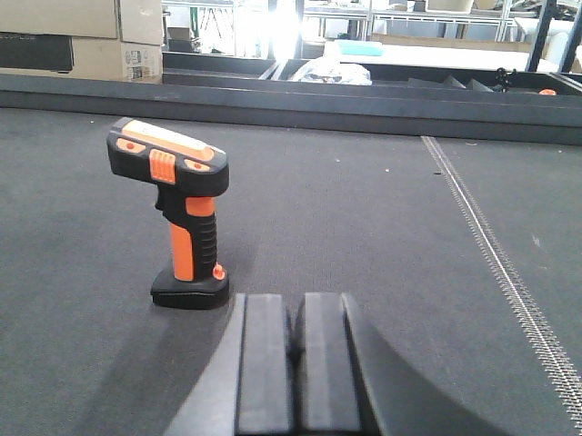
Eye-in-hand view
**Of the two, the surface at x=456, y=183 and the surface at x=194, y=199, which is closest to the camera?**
The surface at x=194, y=199.

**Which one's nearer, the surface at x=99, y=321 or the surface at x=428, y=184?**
The surface at x=99, y=321.

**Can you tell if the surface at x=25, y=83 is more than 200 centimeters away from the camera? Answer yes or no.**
No.

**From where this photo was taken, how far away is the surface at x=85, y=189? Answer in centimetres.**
69.8 centimeters.

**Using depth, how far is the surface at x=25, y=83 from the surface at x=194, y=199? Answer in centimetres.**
81.8 centimeters.

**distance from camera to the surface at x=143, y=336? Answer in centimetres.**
42.3 centimeters.

